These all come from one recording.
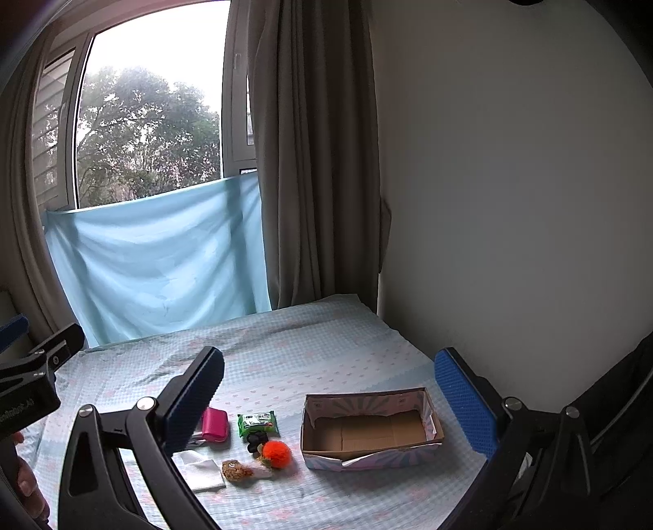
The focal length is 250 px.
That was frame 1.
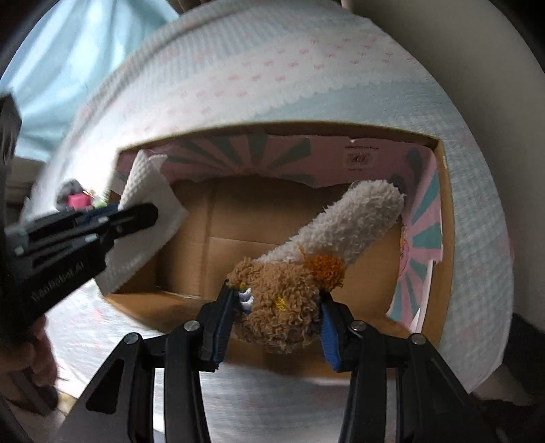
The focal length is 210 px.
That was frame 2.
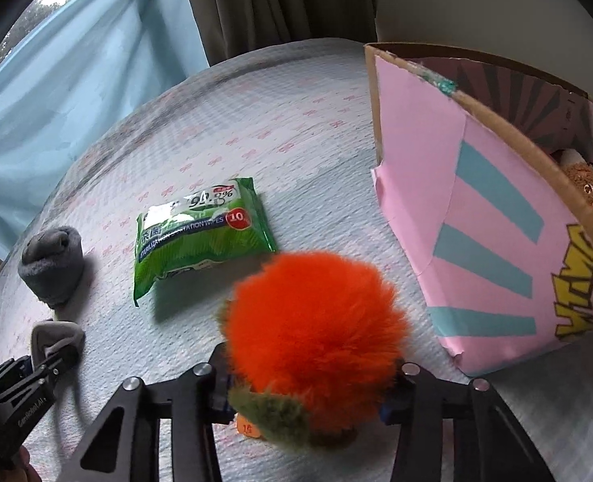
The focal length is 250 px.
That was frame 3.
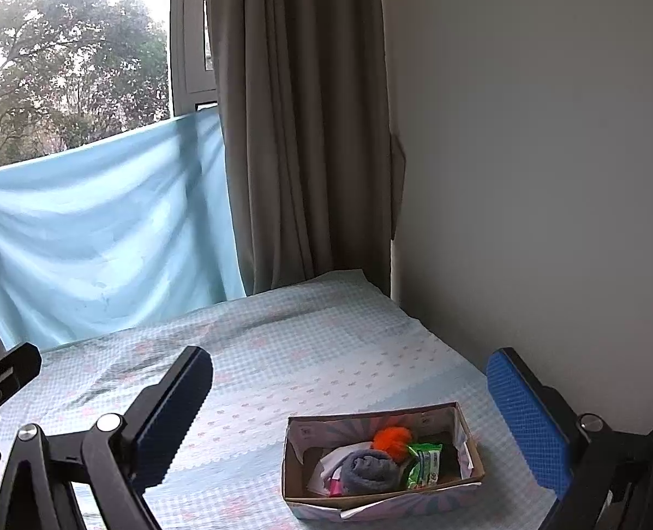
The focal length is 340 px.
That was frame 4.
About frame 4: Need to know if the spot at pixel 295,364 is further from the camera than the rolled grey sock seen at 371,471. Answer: yes
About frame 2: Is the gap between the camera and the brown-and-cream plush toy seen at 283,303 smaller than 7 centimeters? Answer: no
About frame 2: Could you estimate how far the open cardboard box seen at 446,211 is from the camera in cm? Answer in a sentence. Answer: As far as I can tell, the open cardboard box seen at 446,211 is 10.3 centimeters from the camera.
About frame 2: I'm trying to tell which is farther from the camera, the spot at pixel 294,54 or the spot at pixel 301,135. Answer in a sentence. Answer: Measured from the camera, the farther of the spot at pixel 294,54 and the spot at pixel 301,135 is the spot at pixel 294,54.
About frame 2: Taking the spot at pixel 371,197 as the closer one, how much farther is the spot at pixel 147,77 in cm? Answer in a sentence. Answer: Compared with the spot at pixel 371,197, the spot at pixel 147,77 is farther from the lens by 21.9 centimeters.
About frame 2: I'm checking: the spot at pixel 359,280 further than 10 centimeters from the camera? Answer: yes
